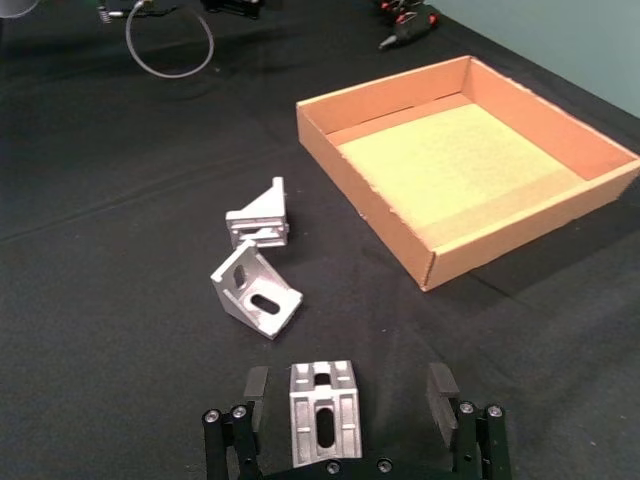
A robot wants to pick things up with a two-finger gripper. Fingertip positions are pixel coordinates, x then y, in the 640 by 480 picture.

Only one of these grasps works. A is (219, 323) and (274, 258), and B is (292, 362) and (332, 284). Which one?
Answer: A

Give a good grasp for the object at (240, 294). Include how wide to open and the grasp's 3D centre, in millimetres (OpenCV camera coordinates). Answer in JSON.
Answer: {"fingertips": [[225, 342], [275, 248]], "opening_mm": 75, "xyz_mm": [-43, 33, 257]}

